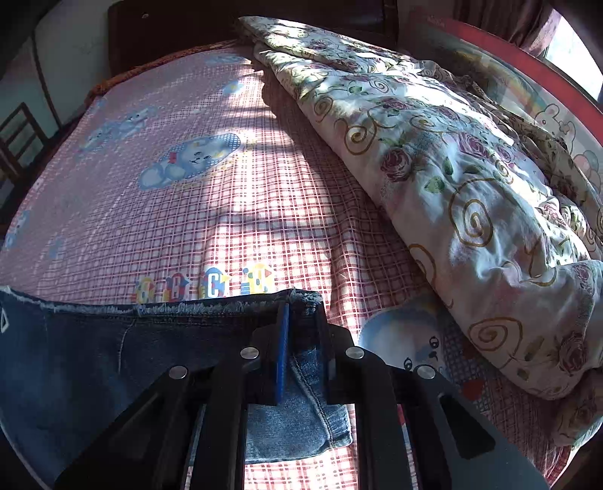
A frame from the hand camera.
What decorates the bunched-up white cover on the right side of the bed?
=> Roses, leaves and golden swirls
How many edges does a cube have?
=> Twelve edges
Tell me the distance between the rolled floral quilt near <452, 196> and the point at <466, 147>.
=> My estimate is 10.9 cm.
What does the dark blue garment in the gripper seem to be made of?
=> It seems to be made of denim.
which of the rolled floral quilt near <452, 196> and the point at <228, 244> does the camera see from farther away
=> It's the point at <228, 244>.
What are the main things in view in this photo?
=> Bed, sheet, quilt, denim garment, chair, curtain, gripper
